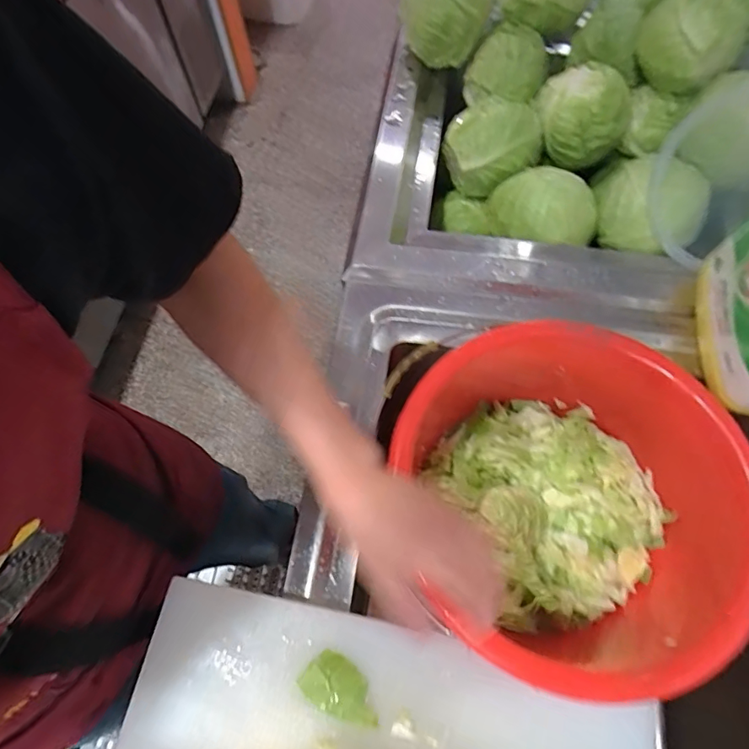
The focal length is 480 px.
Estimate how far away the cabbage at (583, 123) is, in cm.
70.7
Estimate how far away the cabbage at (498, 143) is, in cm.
71.8
